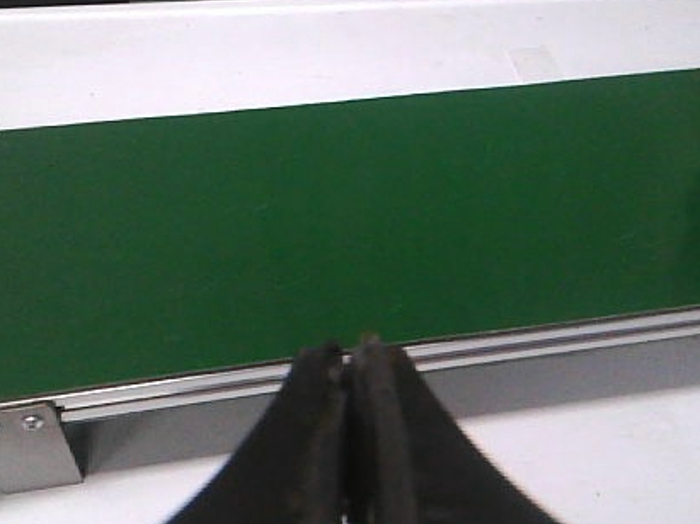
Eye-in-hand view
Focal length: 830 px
The spot at (273, 75) is it farther from camera than the spot at (554, 347)?
(A) No (B) Yes
-> B
Which of these two is further from the camera: the spot at (661, 150), the spot at (622, 22)?
(A) the spot at (622, 22) (B) the spot at (661, 150)
-> A
Is the spot at (663, 24) nearer the camera than the spot at (220, 330), or is it the reverse?
(A) the spot at (220, 330) (B) the spot at (663, 24)
-> A
Quick one: depth of the spot at (382, 51)?
(A) 26.0 cm (B) 55.7 cm
-> B
I need the actual distance from the spot at (554, 347) to the spot at (663, 24), not the on-screen one.
(A) 34.3 cm (B) 62.1 cm (C) 112.5 cm (D) 18.9 cm
-> A
What's the 3D distance the spot at (273, 75) to the spot at (220, 330)?
(A) 25.1 cm (B) 50.4 cm
-> A
